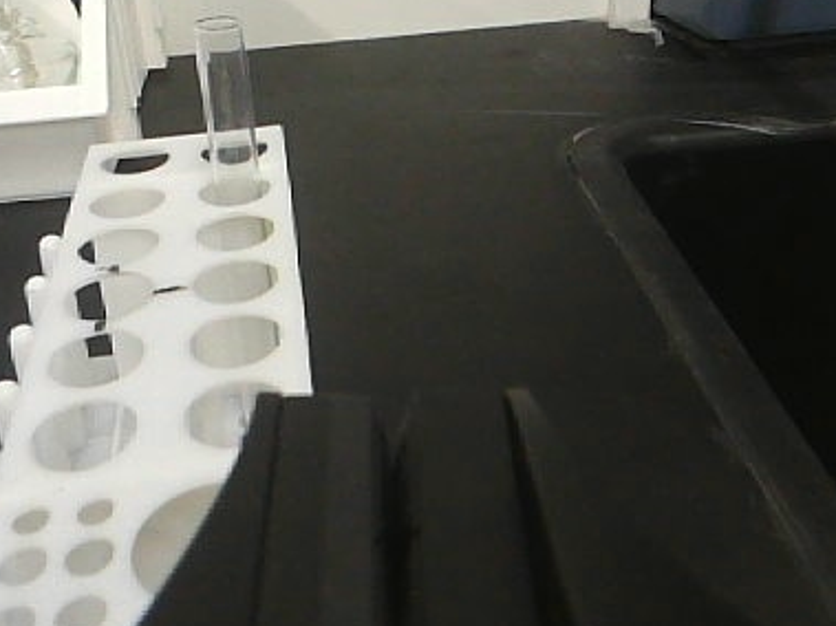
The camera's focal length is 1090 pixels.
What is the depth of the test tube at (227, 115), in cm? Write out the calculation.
Physical size ≈ 5.9 cm
Edges: (221, 16), (234, 203)
Size in the image = √((234 − 221)² + (203 − 16)²) = 187 px
Distance from the camera = focal length × physical size / size in the image = 1090 × 5.9 / 187 = 34.4 cm
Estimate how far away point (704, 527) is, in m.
0.337
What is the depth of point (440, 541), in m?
0.089
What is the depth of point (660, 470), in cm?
36.1
